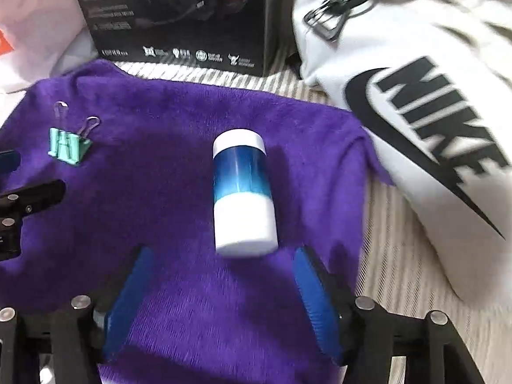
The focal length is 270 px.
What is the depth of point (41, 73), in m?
0.27
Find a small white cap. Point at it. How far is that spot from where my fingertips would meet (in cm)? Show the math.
Where the fingertips would meet: at (225, 253), depth ≈ 12.9 cm
Small white cap: at (240, 137), depth ≈ 17.2 cm
Forward = object depth − fingertip depth = 17.2 − 12.9 = 4.3 cm
Right of the fingertips ≈ 1.0 cm
Down from the fingertips ≈ -6.3 cm
Distance = √(forward² + right² + down²) = √(4.3² + 1.0² + (-6.3)²) = 7.7 cm
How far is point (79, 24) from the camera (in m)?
0.26
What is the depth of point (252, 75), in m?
0.26
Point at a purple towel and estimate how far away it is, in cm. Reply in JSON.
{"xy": [222, 337], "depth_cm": 14.1}
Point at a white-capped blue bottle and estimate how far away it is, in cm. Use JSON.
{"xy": [244, 216], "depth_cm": 14.4}
